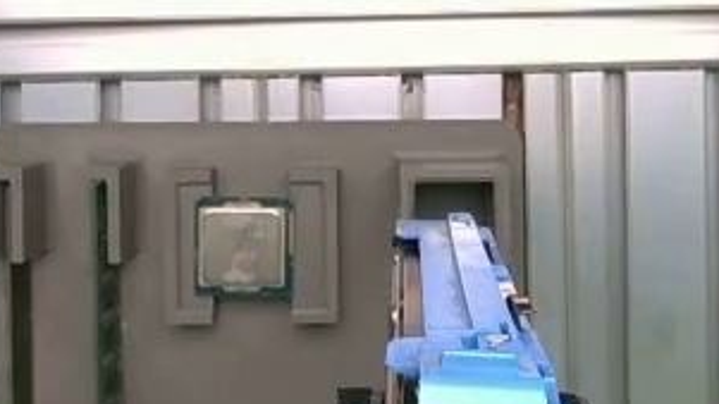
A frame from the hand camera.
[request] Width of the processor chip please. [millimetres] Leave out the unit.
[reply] 36
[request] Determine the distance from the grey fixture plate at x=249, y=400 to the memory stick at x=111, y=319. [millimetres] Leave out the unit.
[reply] 62
